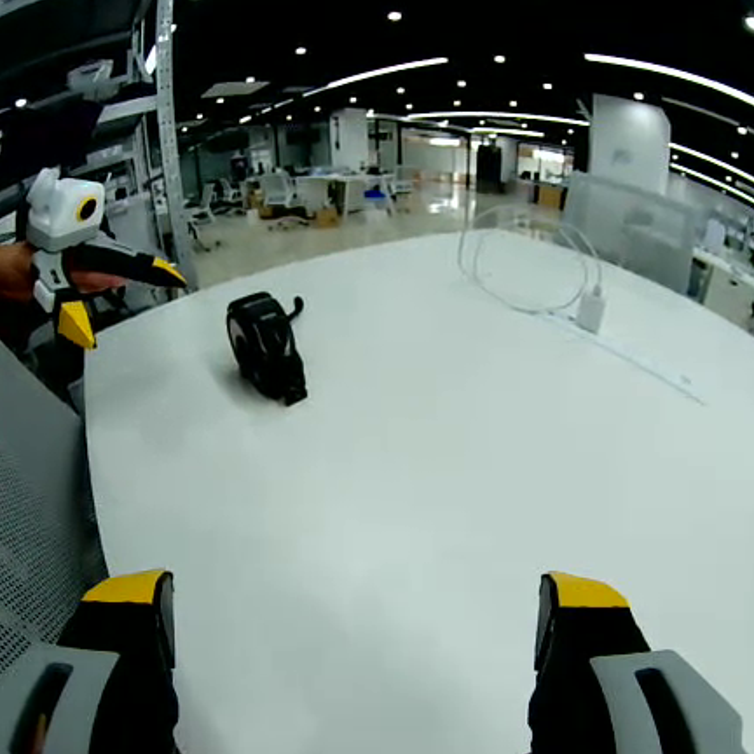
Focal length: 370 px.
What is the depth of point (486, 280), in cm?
57.8
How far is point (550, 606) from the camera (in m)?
0.086
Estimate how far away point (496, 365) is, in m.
0.368
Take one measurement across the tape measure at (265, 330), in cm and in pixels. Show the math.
True span: about 9.9 cm
Edges: (264, 292), (268, 396)
Span in the image = sqrt((268 - 264)^2 + (396 - 292)^2) = 104 px
